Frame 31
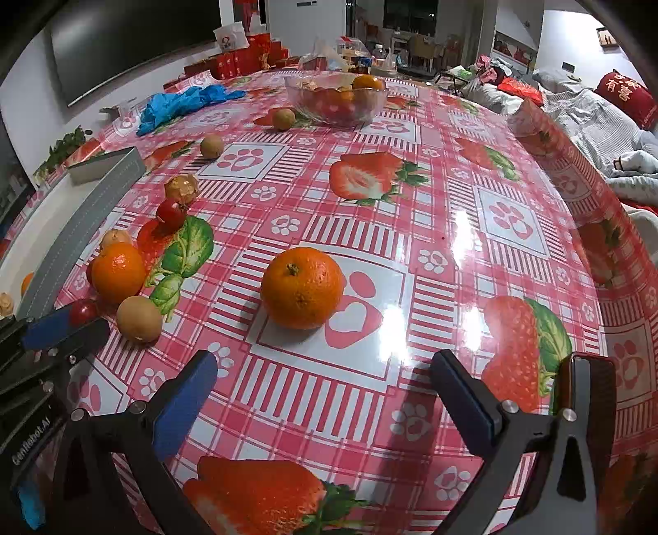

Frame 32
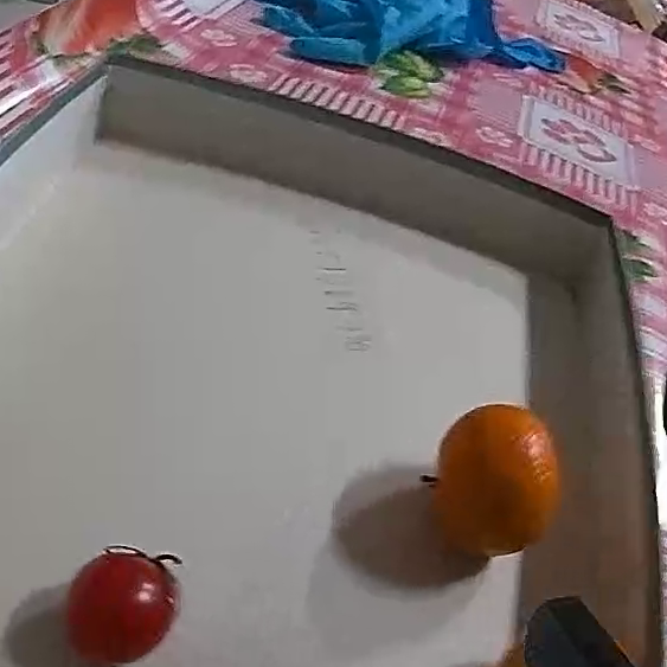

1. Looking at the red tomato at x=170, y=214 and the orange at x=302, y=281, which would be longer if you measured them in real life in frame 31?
orange
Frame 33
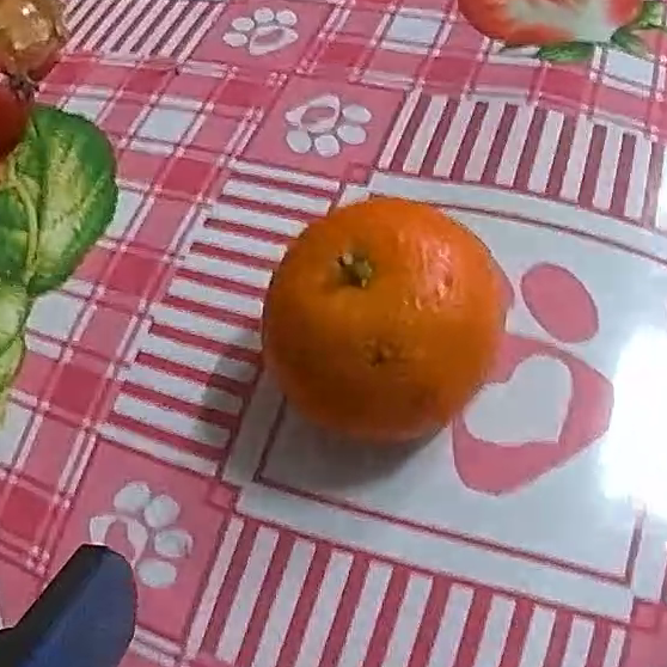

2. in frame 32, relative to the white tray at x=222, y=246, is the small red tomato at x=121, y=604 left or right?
left
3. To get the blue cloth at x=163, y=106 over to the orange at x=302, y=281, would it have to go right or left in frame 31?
right
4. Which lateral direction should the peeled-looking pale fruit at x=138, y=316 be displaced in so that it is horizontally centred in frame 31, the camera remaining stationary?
right
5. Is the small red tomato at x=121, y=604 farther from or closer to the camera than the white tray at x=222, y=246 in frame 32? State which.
closer
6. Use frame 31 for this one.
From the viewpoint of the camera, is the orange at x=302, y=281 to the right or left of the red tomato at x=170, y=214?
right
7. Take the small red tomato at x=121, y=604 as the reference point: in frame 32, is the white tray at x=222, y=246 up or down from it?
up
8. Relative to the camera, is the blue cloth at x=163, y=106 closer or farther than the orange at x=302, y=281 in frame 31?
farther
